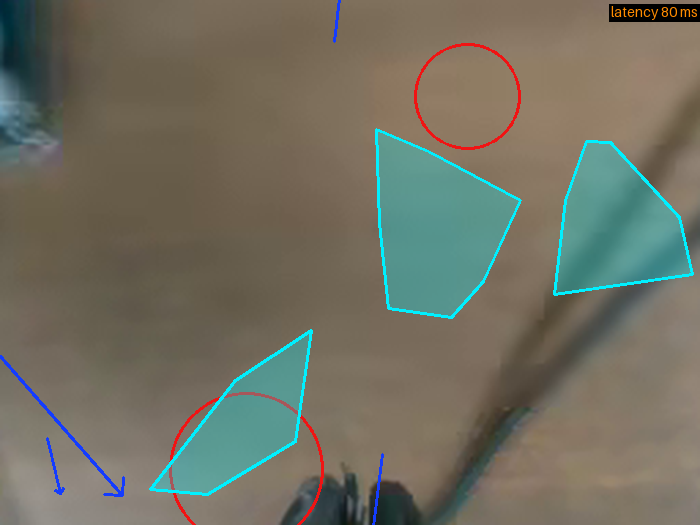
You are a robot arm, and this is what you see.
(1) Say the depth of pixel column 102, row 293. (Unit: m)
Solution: 0.273 metres
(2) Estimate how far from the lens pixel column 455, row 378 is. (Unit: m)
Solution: 0.241 metres
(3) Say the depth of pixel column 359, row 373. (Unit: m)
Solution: 0.248 metres
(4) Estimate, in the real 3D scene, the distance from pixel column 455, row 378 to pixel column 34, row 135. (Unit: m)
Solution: 0.157 metres
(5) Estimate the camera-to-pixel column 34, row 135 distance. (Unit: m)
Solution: 0.287 metres
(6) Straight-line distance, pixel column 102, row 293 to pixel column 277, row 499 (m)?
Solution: 0.082 metres
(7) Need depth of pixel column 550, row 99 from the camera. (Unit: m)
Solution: 0.242 metres
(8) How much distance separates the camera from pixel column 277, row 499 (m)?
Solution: 0.251 metres
